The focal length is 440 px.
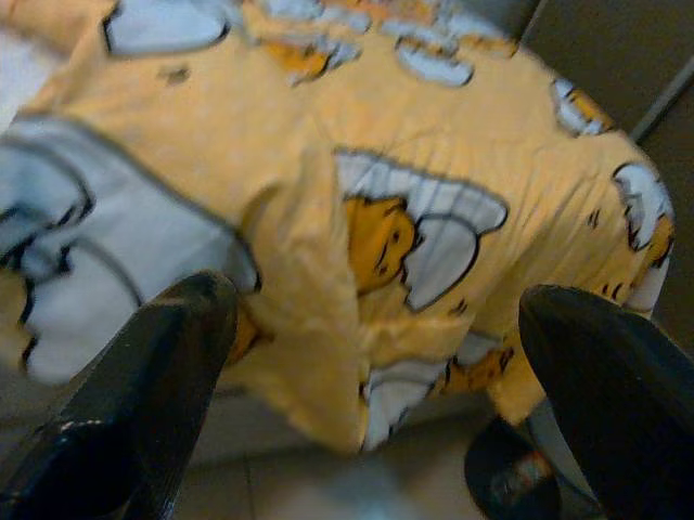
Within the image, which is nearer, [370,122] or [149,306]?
[149,306]

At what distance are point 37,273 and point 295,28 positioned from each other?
428 millimetres

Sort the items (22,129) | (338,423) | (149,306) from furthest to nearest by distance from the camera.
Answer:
(338,423)
(22,129)
(149,306)

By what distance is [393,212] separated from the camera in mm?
450

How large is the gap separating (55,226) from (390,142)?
0.310 m

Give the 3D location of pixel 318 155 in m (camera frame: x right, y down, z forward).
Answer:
(-0.024, -0.087, 0.380)

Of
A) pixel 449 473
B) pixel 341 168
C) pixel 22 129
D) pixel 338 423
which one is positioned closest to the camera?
pixel 22 129

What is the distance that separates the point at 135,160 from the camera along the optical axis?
0.336m

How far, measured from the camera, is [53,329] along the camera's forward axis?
33.8cm

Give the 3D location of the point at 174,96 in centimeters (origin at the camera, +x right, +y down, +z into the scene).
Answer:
(-13.7, -12.7, 34.8)

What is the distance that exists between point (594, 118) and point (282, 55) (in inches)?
18.84

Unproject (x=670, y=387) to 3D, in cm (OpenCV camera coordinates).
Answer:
(4.6, 1.9, 6.2)

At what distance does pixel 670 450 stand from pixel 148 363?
7.5 centimetres

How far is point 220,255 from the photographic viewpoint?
357 mm

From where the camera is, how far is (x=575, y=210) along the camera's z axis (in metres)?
0.542

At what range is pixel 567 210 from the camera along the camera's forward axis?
1.759ft

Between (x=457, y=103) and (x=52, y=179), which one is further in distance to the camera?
(x=457, y=103)

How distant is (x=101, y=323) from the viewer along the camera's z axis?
0.337 meters

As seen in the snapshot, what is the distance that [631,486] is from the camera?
0.068 m

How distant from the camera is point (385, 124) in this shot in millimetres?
469

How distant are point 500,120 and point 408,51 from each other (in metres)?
0.175

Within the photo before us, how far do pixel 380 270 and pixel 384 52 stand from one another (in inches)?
12.43

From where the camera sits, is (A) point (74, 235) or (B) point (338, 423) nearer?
(A) point (74, 235)
